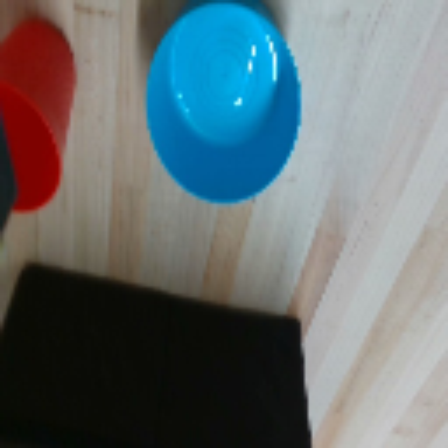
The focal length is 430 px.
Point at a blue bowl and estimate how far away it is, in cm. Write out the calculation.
Pixel: (222, 103)
Opposite edges: (148, 103), (299, 103)
Size in the image = 299 - 148 = 151 px
True size ~ 11.5 cm
Distance = focal length * true size / size in the image = 430 * 11.5 / 151 = 32.7 cm
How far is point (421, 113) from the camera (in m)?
0.36
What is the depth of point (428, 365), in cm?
52.6
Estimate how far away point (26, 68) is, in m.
0.29
